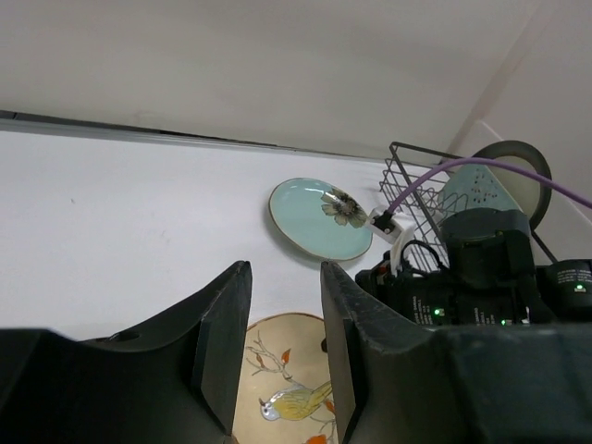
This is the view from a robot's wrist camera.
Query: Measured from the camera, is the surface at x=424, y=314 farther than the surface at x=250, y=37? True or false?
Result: False
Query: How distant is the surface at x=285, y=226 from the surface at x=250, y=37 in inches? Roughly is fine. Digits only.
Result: 13
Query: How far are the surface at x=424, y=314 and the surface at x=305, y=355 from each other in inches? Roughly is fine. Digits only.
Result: 7
